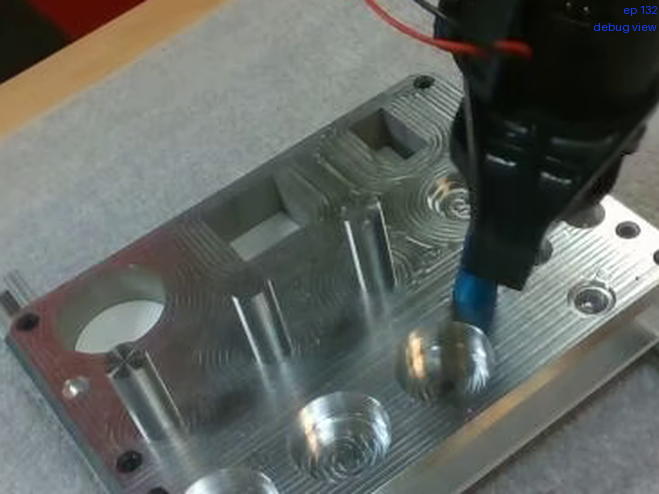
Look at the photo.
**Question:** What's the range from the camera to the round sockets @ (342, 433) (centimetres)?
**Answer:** 41.0 cm.

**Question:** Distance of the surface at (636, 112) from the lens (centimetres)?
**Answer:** 32.3 cm.

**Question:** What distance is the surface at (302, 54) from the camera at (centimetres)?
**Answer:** 65.9 cm.

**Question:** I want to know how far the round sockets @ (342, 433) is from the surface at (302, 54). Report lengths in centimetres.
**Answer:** 31.0 cm.

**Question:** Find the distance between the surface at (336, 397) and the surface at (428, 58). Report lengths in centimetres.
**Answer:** 27.9 cm.

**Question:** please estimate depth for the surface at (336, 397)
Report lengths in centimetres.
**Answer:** 42.1 cm.

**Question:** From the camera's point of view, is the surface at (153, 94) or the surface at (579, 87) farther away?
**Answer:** The surface at (153, 94).

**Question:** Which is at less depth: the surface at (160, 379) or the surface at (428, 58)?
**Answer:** The surface at (160, 379).

